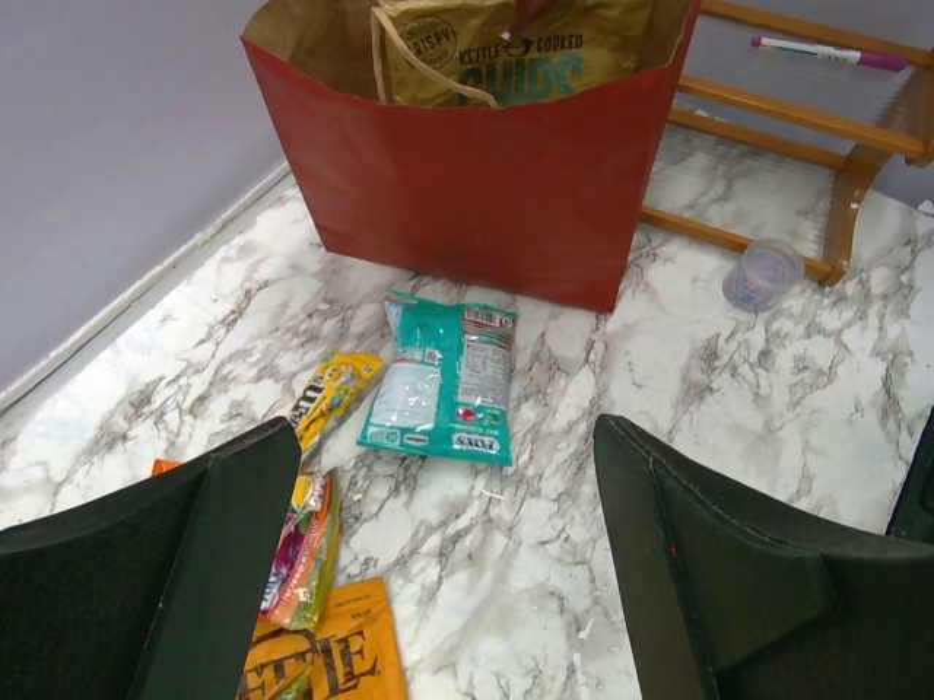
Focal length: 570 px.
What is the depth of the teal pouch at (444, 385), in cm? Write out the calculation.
True size ≈ 14.5 cm
Edges: (434, 455), (456, 305)
Size in pixels = √((456 − 434)² + (455 − 305)²) = 152 px
Depth = focal length × true size / size in pixels = 570 × 14.5 / 152 = 54.4 cm
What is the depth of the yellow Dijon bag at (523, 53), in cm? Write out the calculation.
True size ≈ 22.3 cm
Edges: (374, 53), (638, 53)
Size in pixels = 638 − 374 = 264 px
Depth = focal length × true size / size in pixels = 570 × 22.3 / 264 = 48.1 cm
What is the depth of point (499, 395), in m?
0.531
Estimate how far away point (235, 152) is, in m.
0.632
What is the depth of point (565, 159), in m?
0.402
